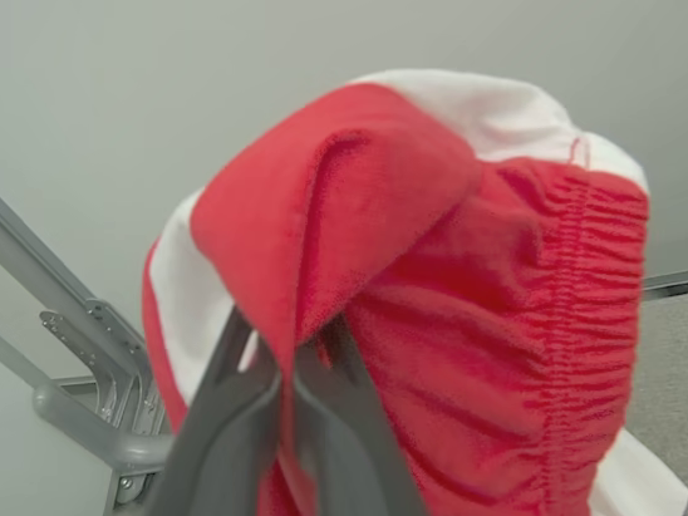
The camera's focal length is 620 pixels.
is pixel x=254, y=52 behind the garment at pixel x=467, y=329 depth-wise
Yes

What's the as-the-crow-flies distance from the garment at pixel x=467, y=329 to pixel x=254, y=52?
45.6 cm

What's the depth to pixel x=540, y=417?
12.5 cm

Of the two, pixel x=142, y=21 and pixel x=517, y=384, which is closest to the camera?
Pixel x=517, y=384

